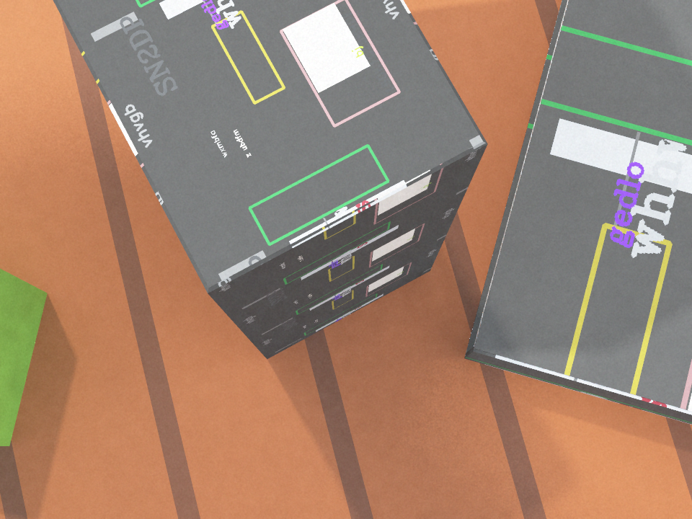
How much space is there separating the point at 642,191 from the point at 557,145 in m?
0.032

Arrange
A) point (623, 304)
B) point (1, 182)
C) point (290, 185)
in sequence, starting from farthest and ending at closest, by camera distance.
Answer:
point (1, 182)
point (623, 304)
point (290, 185)

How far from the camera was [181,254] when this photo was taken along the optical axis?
1.286 ft

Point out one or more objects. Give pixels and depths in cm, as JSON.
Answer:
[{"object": "box", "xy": [287, 145], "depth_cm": 22.7}]

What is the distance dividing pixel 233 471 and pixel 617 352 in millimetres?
138

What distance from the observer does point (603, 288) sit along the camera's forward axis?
360 mm

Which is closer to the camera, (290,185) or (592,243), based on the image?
(290,185)

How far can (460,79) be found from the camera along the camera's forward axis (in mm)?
403

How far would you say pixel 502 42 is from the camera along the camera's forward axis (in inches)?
15.97

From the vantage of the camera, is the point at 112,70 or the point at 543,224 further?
the point at 543,224

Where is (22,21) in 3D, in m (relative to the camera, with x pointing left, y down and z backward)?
(0.122, -0.089, -0.407)

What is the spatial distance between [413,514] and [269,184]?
0.187m

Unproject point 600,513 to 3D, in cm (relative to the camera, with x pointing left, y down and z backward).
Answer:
(-8.8, 8.8, -37.6)

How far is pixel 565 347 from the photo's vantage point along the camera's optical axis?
1.170 feet

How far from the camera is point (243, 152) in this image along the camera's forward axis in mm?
227

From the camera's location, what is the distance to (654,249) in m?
0.362

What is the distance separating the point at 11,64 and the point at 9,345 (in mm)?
112

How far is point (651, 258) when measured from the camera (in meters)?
0.362
